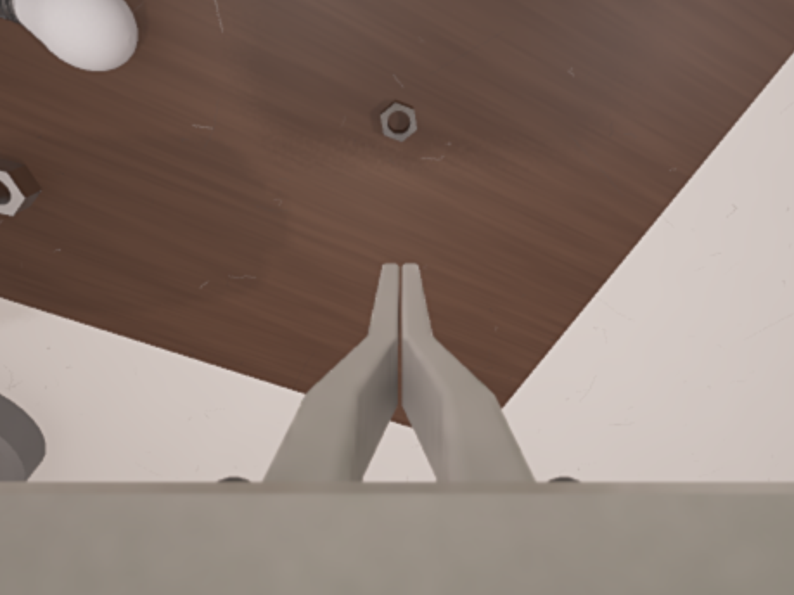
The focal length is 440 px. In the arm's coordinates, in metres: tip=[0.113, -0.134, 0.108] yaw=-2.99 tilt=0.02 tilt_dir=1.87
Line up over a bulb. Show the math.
Bulb: pixel (61, 14)
Spot straight below the gripper: (400, 186)
Offset right in the picture ≈ -0.101 m
Offset up in the picture ≈ 0.064 m
Picture right, in the arm's axes = (cos(yaw), sin(yaw)) = (cos(-2.99), sin(-2.99)) = (-0.989, -0.151)
Picture up, in the arm's axes = (-sin(yaw), cos(yaw)) = (0.151, -0.989)
Move = offset right · picture right + offset up · picture up = -0.101 · (-0.989, -0.151) + 0.064 · (0.151, -0.989) = (0.110, -0.048) m
Target = tip + move = (0.113, -0.134) + (0.110, -0.048) = (0.223, -0.182) m
Length of the move = √(0.110² + (-0.048)²) = 0.120 m
Lined up to begin with (within 0.02 m)? 0.120 ≥ 0.02, so no
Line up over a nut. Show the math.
Nut: pixel (393, 132)
Spot straight below the gripper: (400, 186)
Offset right in the picture ≈ -0.002 m
Offset up in the picture ≈ 0.024 m
Picture right, in the arm's axes = (cos(yaw), sin(yaw)) = (cos(-2.99), sin(-2.99)) = (-0.989, -0.151)
Picture up, in the arm's axes = (-sin(yaw), cos(yaw)) = (0.151, -0.989)
Move = offset right · picture right + offset up · picture up = -0.002 · (-0.989, -0.151) + 0.024 · (0.151, -0.989) = (0.006, -0.023) m
Target = tip + move = (0.113, -0.134) + (0.006, -0.023) = (0.119, -0.157) m
Length of the move = √(0.006² + (-0.023)²) = 0.024 m
Lined up to begin with (within 0.02 m)? 0.024 ≥ 0.02, so no
